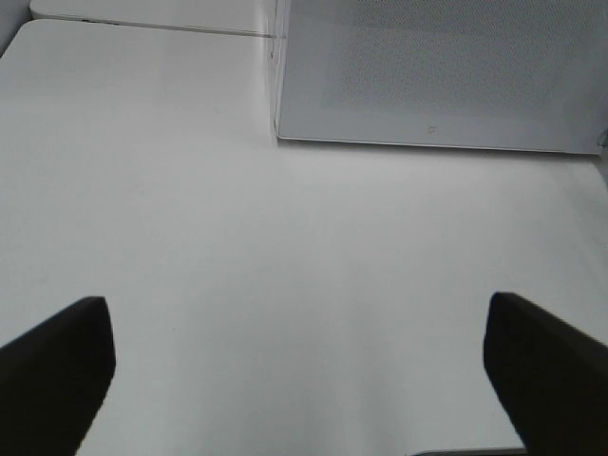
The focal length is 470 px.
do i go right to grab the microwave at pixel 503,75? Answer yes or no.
yes
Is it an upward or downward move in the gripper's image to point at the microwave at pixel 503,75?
up
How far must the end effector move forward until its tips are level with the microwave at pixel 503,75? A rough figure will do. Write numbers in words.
thirty-six centimetres
